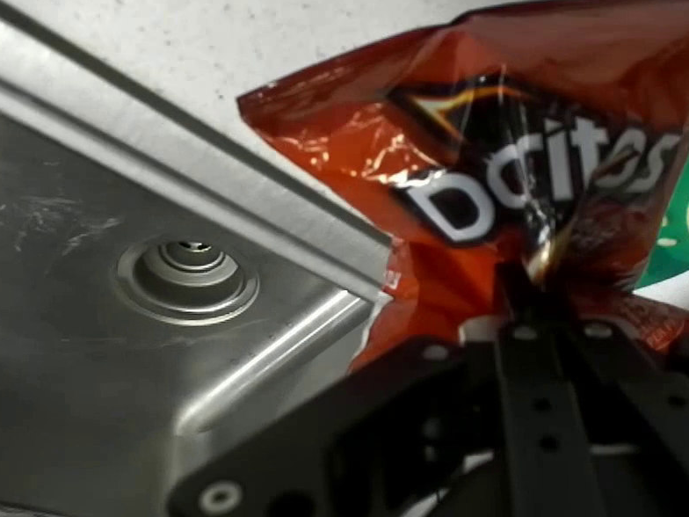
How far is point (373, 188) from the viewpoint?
144mm

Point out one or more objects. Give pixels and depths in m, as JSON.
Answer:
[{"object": "pack", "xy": [595, 44], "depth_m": 0.126}]

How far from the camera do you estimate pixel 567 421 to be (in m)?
0.089

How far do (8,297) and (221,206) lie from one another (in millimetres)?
312

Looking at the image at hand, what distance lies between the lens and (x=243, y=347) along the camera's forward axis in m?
0.623

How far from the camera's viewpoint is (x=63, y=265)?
1.744 ft

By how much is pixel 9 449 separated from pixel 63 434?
0.150 feet

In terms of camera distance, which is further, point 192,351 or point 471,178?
point 192,351

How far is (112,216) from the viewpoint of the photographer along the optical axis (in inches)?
19.53

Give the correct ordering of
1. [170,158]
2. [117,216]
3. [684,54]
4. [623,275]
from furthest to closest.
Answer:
1. [117,216]
2. [170,158]
3. [623,275]
4. [684,54]

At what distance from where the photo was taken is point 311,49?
0.265 meters

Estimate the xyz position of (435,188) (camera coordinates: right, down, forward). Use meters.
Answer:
(0.020, -0.015, 0.138)

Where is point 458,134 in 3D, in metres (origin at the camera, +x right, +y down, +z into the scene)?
(0.024, -0.026, 0.130)

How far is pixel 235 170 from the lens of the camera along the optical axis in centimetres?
30.5

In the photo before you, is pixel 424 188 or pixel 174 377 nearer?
pixel 424 188

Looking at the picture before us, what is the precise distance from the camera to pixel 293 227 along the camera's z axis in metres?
0.335

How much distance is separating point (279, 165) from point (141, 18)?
8.8cm

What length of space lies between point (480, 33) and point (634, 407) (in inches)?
3.19
